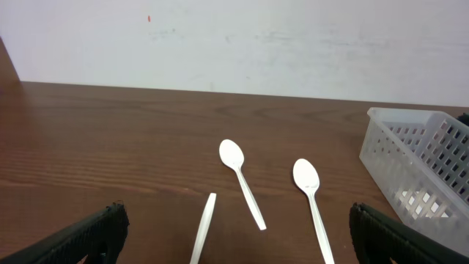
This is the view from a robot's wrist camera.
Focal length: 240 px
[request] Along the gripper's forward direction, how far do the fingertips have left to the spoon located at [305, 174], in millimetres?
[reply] 220
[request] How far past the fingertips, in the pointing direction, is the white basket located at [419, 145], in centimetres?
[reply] 27.7
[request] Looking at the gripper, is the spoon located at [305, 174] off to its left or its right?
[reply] right
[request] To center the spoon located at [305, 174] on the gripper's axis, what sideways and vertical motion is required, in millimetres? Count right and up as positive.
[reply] (+103, -141)
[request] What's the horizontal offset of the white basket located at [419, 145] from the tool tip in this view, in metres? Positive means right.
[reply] +0.309
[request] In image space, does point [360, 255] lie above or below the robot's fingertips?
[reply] below
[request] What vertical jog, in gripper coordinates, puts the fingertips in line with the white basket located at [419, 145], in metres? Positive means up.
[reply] -0.122
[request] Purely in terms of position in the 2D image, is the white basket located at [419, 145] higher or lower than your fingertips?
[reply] higher
